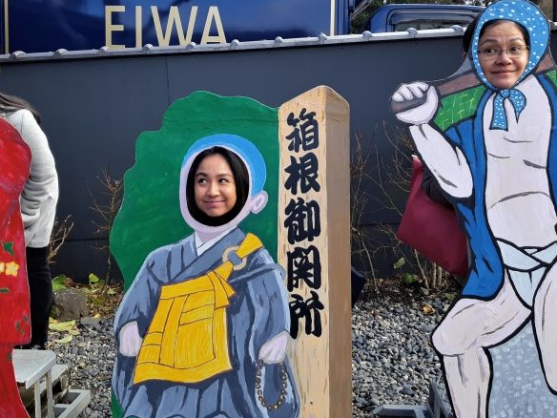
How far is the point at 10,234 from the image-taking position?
219 cm

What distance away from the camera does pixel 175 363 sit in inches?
79.3

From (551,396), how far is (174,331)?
1205 millimetres

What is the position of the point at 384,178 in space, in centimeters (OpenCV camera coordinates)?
(76, -21, 452)

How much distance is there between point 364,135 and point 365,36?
0.68 metres

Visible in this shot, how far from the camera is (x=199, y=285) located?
6.66ft

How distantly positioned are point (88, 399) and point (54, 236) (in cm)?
194

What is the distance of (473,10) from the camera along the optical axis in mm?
5903

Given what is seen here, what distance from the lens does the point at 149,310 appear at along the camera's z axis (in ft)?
6.71

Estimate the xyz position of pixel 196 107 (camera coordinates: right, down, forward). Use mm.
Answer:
(-270, -336, 2069)

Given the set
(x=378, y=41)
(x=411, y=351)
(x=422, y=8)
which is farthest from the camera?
(x=422, y=8)

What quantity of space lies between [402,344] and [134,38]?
3.21 m

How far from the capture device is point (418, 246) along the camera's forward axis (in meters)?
2.23

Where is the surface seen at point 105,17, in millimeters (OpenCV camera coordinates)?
(-1408, -1556, 5065)

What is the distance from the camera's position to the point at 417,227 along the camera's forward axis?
87.4 inches

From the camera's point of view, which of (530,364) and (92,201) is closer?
(530,364)

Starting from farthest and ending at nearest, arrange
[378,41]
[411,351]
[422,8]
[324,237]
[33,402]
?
[422,8] → [378,41] → [411,351] → [33,402] → [324,237]

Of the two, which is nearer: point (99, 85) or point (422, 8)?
point (99, 85)

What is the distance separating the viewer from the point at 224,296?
2.01m

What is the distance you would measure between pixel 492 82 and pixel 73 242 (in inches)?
138

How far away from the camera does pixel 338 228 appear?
2.03m

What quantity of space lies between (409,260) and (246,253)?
8.95ft

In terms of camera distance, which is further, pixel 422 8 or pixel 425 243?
pixel 422 8
